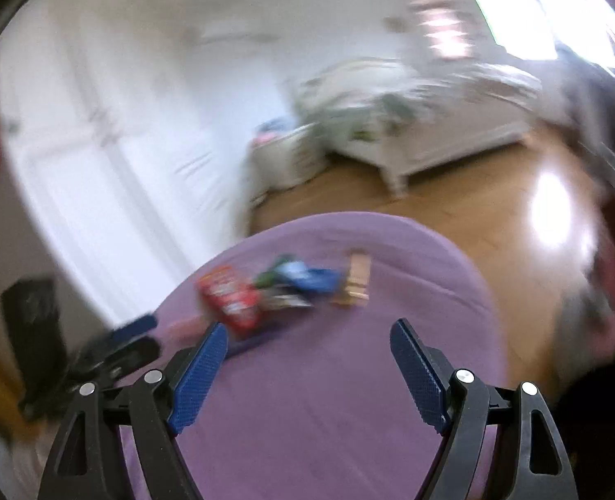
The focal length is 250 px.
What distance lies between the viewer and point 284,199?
111.65 inches

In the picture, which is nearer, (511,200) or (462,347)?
(462,347)

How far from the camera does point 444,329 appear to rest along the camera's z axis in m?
0.21

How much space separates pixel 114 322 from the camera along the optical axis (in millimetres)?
495

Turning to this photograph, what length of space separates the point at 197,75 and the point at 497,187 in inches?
142.90

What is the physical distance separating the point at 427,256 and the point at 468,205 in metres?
1.40

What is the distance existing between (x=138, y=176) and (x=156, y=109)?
844 millimetres

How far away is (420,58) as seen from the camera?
2.77 meters

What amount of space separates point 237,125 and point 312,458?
3.64 m

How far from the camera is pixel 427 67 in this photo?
2.76m

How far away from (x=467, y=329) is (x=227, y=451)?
0.857 feet

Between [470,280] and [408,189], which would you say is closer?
[470,280]

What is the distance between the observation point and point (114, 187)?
0.66 m

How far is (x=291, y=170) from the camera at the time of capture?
2.95 meters

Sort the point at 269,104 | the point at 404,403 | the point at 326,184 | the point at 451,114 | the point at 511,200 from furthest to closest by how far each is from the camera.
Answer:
the point at 269,104, the point at 326,184, the point at 451,114, the point at 511,200, the point at 404,403

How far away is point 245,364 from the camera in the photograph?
271 mm

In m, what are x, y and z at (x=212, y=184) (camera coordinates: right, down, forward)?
(-0.780, -0.543, 1.943)

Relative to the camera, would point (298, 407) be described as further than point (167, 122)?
No

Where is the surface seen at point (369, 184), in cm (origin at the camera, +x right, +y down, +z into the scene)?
(55.9, -60.2, 220.7)

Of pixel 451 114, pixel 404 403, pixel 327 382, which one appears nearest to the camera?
pixel 404 403

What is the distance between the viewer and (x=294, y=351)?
263 mm

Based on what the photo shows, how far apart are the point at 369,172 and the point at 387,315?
2.41m

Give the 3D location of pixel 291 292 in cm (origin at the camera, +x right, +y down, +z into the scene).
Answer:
(-1.9, 5.3, 31.2)
